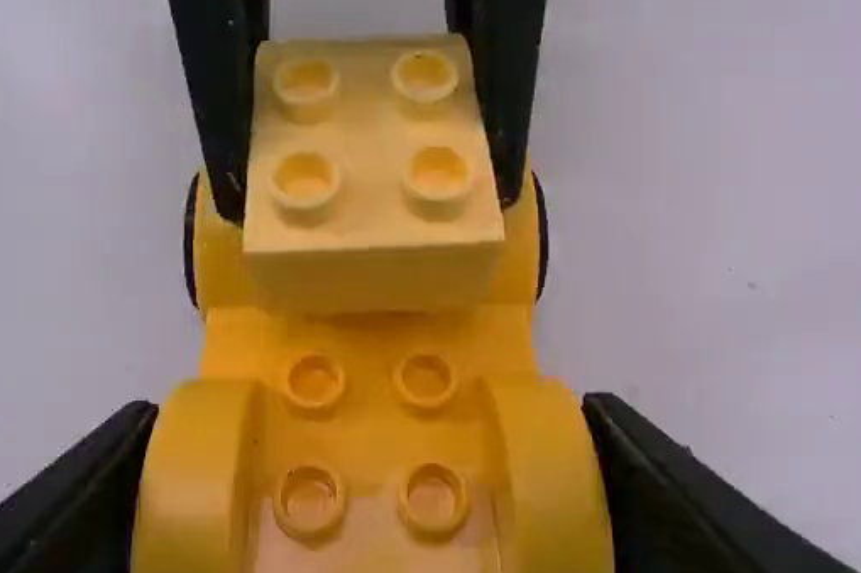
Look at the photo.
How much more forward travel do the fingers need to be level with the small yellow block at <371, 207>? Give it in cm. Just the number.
0.8
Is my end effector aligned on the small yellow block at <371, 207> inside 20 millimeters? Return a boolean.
false
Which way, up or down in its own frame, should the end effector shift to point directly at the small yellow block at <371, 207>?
up
